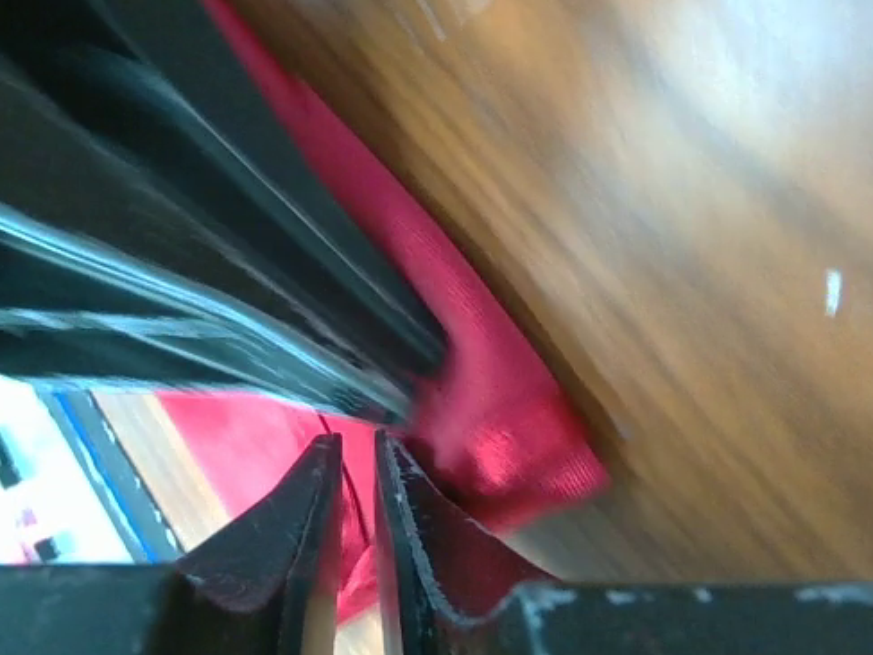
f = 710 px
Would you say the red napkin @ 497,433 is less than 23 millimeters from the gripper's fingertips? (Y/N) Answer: N
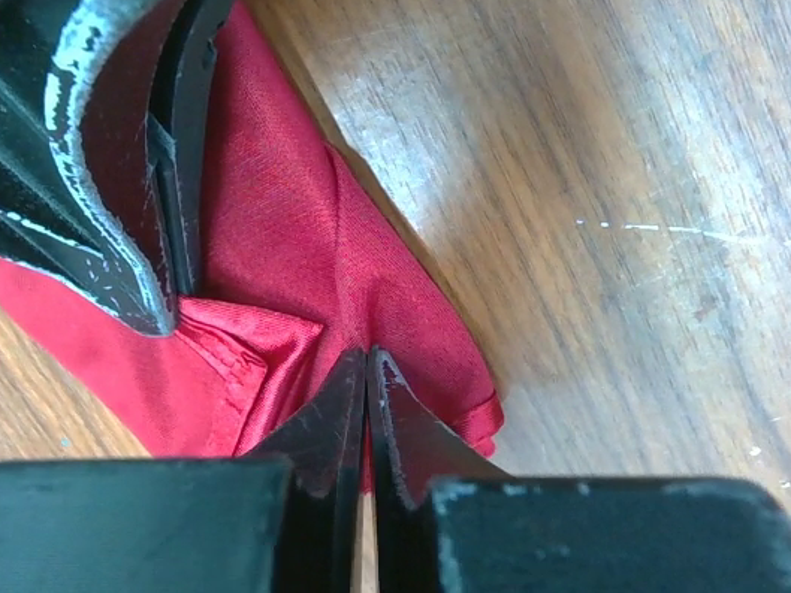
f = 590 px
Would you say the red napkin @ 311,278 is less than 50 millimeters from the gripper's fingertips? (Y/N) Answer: Y
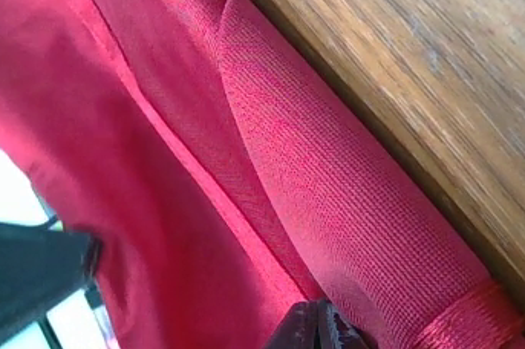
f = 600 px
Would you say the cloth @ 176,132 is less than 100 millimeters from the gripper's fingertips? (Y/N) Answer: Y
